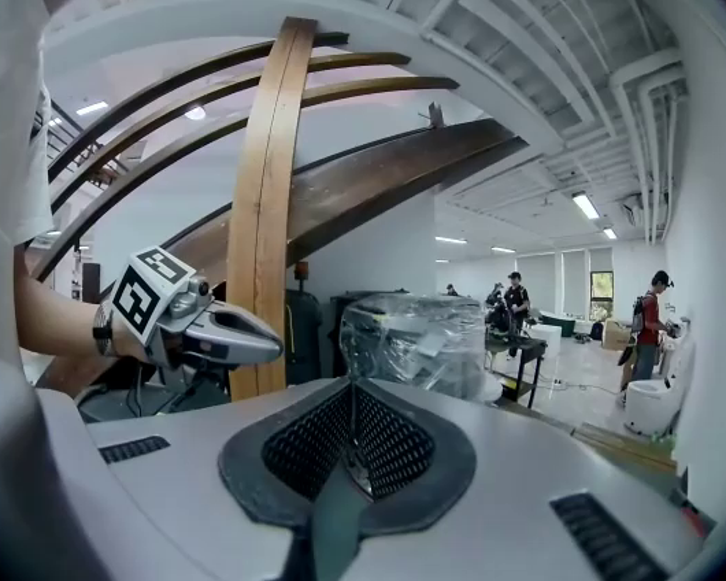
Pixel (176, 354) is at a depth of 177 mm.
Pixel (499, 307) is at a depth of 2276 mm.
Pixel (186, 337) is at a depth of 169 mm.
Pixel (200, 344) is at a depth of 178 mm.
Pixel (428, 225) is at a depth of 2455 mm.
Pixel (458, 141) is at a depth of 937 mm.
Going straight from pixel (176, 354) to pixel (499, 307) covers 2807 mm.
